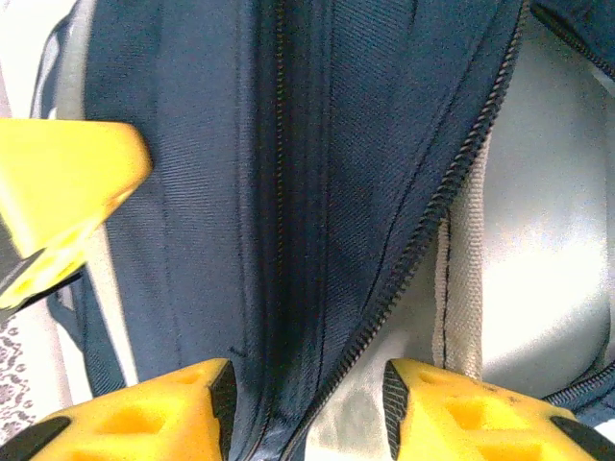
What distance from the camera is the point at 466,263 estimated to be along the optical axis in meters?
0.079

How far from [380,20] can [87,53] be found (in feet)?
0.266

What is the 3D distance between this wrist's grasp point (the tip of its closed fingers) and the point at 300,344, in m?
0.008

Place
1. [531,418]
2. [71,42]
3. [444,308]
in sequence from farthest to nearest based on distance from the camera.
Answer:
[71,42] > [444,308] > [531,418]

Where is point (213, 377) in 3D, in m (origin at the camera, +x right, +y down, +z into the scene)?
(-0.020, 0.030, 0.080)

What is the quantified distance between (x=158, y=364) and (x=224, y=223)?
0.056m

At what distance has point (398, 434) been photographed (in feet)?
0.268

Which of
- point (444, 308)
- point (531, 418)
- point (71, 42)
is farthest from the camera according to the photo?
point (71, 42)

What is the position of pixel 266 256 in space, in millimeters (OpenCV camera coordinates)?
(-9, 5, 87)

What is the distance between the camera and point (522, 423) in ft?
0.203

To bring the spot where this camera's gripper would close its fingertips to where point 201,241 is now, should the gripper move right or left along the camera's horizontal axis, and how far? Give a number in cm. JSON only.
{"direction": "left", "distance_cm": 2.7}

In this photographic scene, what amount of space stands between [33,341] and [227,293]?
2.314ft

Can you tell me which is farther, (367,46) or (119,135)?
(119,135)

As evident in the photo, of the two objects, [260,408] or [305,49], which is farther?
[260,408]

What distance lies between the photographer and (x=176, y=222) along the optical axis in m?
0.098

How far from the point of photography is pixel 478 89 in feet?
0.225

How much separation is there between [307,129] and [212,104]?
0.022 m

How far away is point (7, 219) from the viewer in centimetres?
8.7

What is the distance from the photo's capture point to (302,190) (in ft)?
0.278

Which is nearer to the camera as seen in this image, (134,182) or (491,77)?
(491,77)

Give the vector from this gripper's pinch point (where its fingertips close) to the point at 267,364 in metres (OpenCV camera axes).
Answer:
(-0.011, -0.003, 0.000)

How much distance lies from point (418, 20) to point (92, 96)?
0.287 feet

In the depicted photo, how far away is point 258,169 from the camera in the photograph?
0.082 metres

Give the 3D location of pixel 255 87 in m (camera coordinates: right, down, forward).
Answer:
(-0.011, -0.031, 0.079)

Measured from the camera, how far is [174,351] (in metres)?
0.109

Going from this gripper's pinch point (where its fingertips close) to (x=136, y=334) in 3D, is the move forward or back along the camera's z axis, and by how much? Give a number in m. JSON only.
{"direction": "forward", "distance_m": 0.023}

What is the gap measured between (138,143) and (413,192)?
0.076 metres
